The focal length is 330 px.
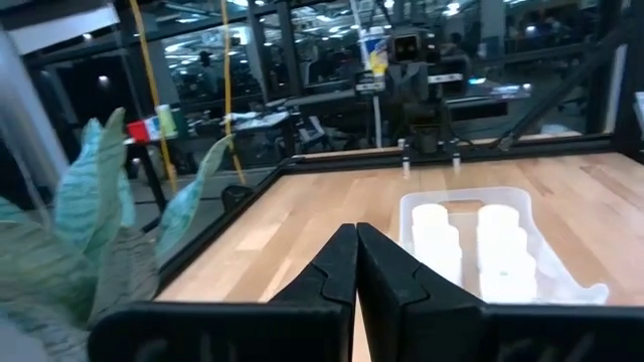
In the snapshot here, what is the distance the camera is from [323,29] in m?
3.012

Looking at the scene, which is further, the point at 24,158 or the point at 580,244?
the point at 24,158

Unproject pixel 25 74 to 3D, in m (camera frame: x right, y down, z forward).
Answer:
(-3.151, -1.153, 3.395)

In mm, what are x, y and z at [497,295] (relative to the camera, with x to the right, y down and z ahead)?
(144, 92, 269)

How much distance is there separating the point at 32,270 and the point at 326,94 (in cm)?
104.2

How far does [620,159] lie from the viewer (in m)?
0.599

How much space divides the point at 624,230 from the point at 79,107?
457.2 centimetres

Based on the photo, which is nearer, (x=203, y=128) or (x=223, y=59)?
(x=203, y=128)

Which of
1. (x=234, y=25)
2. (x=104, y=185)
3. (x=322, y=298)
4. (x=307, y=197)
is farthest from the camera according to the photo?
(x=234, y=25)

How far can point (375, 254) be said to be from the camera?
0.270ft

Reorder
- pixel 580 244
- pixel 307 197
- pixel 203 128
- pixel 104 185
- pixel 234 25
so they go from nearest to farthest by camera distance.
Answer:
pixel 104 185 < pixel 580 244 < pixel 307 197 < pixel 203 128 < pixel 234 25

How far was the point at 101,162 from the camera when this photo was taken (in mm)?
184

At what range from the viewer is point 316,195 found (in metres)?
0.683

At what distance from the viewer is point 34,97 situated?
3460mm

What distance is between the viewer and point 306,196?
685 millimetres

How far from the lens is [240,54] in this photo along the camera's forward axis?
3410 mm

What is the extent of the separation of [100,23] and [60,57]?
67.4cm

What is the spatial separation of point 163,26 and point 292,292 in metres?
4.088

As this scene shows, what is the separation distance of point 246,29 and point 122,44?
4.313 ft

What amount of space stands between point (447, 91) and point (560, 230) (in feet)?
1.055

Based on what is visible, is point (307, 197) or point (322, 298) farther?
point (307, 197)

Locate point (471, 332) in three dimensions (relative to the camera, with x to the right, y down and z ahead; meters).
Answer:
(0.017, 0.017, 0.037)

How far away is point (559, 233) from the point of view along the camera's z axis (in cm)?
41.9
